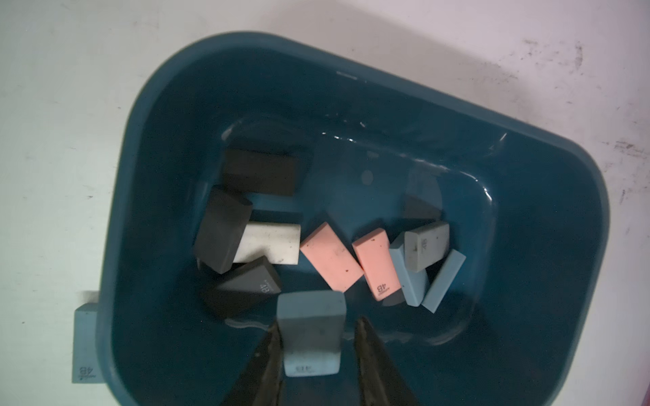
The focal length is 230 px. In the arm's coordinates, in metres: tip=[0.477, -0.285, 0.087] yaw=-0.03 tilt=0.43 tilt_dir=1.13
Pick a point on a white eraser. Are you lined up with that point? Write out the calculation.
White eraser: pixel (270, 248)
Where the gripper would land: (321, 329)
Offset right in the picture ~ -0.023 m
Offset up in the picture ~ 0.017 m
Picture right, in the arm's axes = (cos(yaw), sin(yaw)) = (cos(-0.03), sin(-0.03)) = (1.000, -0.030)
Picture up, in the arm's axes = (-sin(yaw), cos(yaw)) = (0.030, 1.000)
Move = offset right * picture right + offset up * picture up = -0.023 * (1.000, -0.030) + 0.017 * (0.030, 1.000) = (-0.022, 0.018) m
New position = tip + move = (0.477, -0.285) + (-0.022, 0.018) = (0.455, -0.267) m
Length of the move = sqrt((-0.022)**2 + 0.018**2) = 0.028 m
Lined up (within 0.02 m)? 0.028 >= 0.02, so no
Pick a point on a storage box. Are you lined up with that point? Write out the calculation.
Storage box: pixel (527, 245)
Where the gripper would land: (321, 329)
Offset right in the picture ~ 0.156 m
Offset up in the picture ~ 0.015 m
Picture right, in the arm's axes = (cos(yaw), sin(yaw)) = (cos(-0.03), sin(-0.03)) = (1.000, -0.030)
Picture up, in the arm's axes = (-sin(yaw), cos(yaw)) = (0.030, 1.000)
Move = offset right * picture right + offset up * picture up = 0.156 * (1.000, -0.030) + 0.015 * (0.030, 1.000) = (0.156, 0.010) m
New position = tip + move = (0.477, -0.285) + (0.156, 0.010) = (0.633, -0.275) m
Length of the move = sqrt(0.156**2 + 0.010**2) = 0.156 m
Lined up (within 0.02 m)? 0.156 >= 0.02, so no
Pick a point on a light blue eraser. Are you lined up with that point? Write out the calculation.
Light blue eraser: pixel (311, 333)
Where the gripper would land: (321, 329)
Offset right in the picture ~ -0.005 m
Offset up in the picture ~ 0.005 m
Picture right, in the arm's axes = (cos(yaw), sin(yaw)) = (cos(-0.03), sin(-0.03)) = (1.000, -0.030)
Picture up, in the arm's axes = (-sin(yaw), cos(yaw)) = (0.030, 1.000)
Move = offset right * picture right + offset up * picture up = -0.005 * (1.000, -0.030) + 0.005 * (0.030, 1.000) = (-0.005, 0.005) m
New position = tip + move = (0.477, -0.285) + (-0.005, 0.005) = (0.472, -0.280) m
Length of the move = sqrt((-0.005)**2 + 0.005**2) = 0.007 m
Lined up (within 0.02 m)? 0.007 < 0.02, so yes
